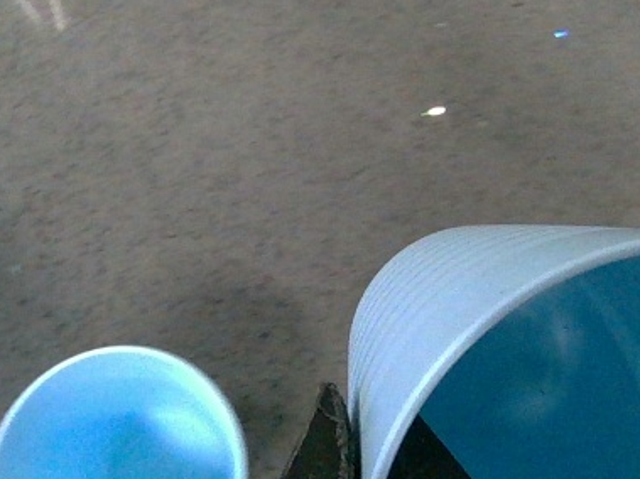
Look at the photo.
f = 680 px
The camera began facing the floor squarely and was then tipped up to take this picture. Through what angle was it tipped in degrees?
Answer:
21
